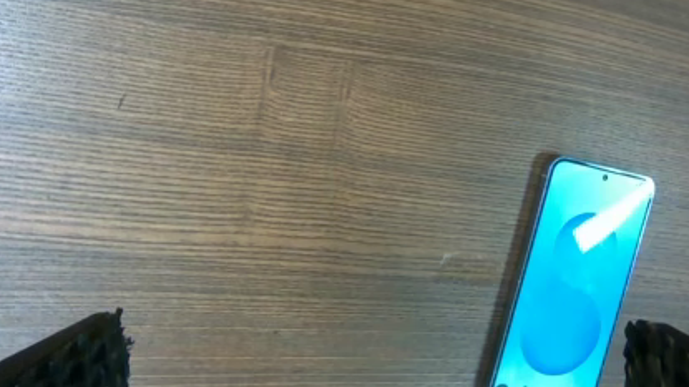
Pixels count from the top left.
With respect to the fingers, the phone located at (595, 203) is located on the right.
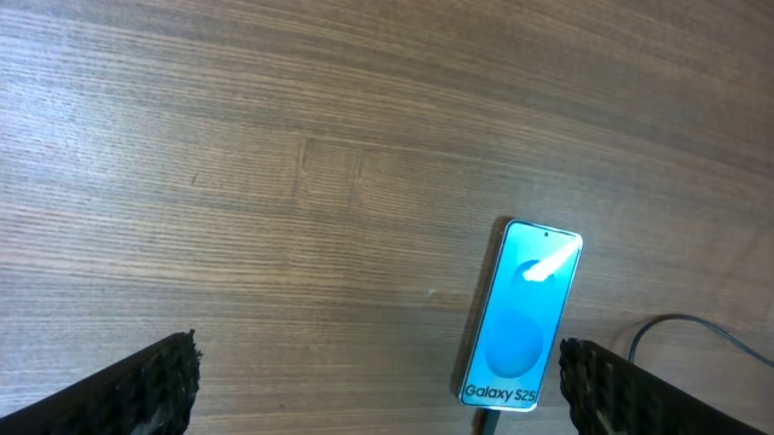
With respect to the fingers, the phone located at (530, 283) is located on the right.
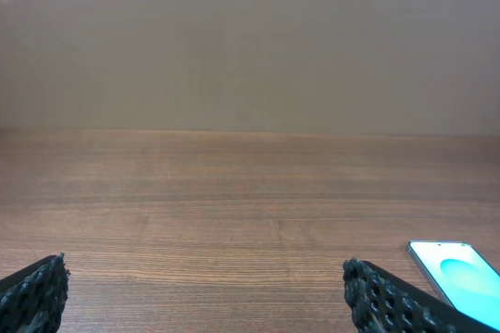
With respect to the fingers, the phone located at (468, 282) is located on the right.
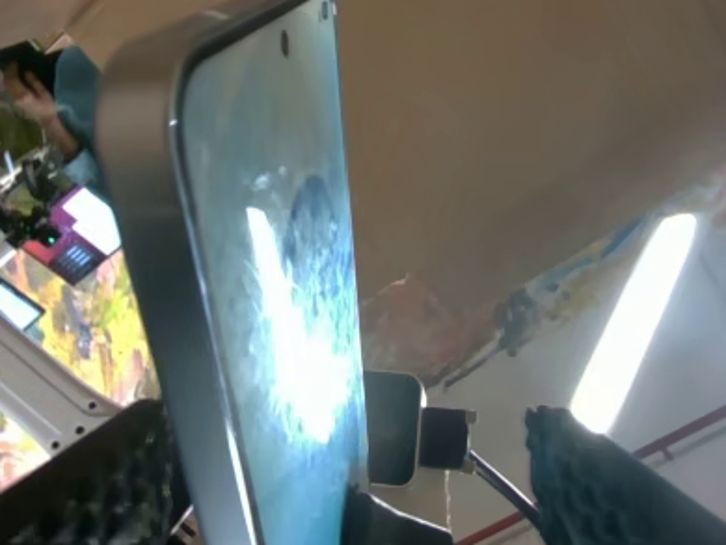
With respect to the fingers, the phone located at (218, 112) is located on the left.
